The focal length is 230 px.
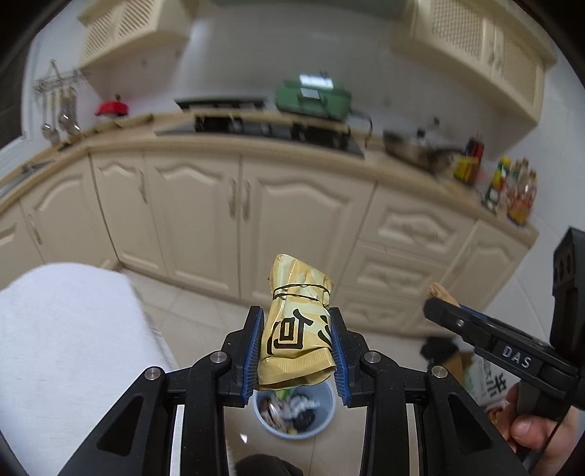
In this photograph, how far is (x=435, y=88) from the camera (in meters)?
0.800

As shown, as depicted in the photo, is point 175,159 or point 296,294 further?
point 175,159

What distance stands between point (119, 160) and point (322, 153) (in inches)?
34.20

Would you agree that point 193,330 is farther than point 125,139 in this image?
Yes

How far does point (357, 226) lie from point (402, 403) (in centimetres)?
74.8

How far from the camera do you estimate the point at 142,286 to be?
1.044 m

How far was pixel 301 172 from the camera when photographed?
0.685 metres

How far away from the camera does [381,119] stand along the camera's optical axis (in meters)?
0.984

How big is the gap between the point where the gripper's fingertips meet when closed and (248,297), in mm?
1032

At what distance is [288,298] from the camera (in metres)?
0.111

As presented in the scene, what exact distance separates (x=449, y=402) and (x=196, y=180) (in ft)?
2.859

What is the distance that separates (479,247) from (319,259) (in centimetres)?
67.6

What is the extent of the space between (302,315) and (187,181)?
0.824 meters

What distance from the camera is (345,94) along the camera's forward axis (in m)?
0.597

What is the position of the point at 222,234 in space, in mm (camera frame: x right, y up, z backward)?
(-285, 50, -895)

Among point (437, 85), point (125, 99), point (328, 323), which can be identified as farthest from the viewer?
point (125, 99)

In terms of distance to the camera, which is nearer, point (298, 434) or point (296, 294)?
point (296, 294)

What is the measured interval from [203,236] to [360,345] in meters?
0.936

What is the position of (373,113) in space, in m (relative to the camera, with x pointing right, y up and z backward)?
(0.411, 0.679, -0.974)

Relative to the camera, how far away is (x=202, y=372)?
6.4cm

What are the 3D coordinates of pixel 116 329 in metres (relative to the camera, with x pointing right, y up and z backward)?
(-0.189, -0.088, -0.179)

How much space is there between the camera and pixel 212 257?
0.990m

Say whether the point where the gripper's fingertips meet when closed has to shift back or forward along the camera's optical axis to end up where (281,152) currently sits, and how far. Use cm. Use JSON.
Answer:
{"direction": "forward", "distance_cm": 52.5}

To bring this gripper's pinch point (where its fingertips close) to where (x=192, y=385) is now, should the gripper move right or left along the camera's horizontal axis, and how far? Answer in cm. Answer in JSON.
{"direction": "left", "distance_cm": 3.2}

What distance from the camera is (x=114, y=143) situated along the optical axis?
0.639 meters

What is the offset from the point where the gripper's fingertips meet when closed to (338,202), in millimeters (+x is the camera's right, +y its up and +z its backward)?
(146, 178, -594)

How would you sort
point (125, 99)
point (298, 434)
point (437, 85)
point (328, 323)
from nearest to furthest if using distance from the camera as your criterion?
1. point (328, 323)
2. point (298, 434)
3. point (437, 85)
4. point (125, 99)
